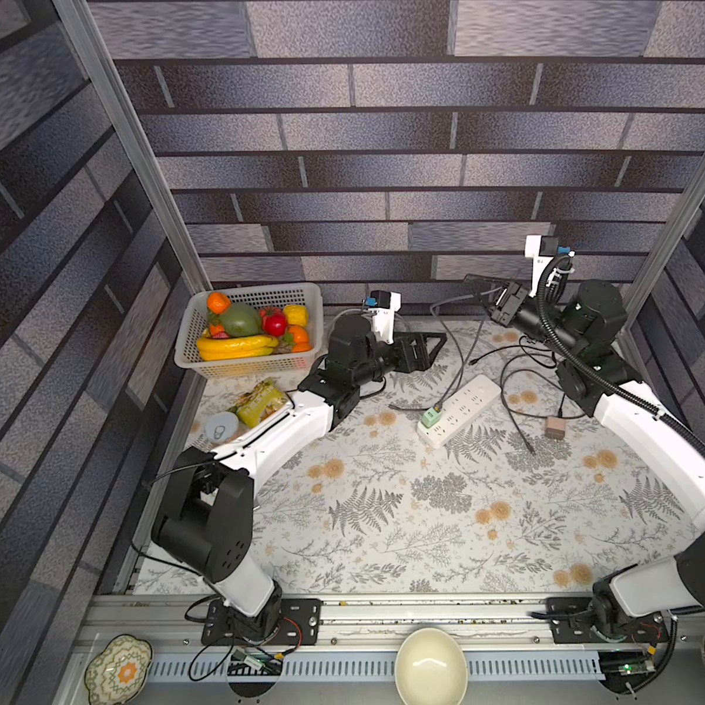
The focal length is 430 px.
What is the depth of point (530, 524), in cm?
86.8
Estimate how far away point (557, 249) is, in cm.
61.5
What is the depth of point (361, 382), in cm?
70.8
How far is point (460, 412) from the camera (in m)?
1.003
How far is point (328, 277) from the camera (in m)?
1.171
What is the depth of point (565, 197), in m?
1.001
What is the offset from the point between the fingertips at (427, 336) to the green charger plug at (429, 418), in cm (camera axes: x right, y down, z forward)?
1.2, 17.4, 12.3
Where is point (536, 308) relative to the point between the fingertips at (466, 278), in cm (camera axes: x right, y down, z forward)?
9.2, 5.4, -5.6
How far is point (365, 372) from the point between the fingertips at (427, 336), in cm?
17.0
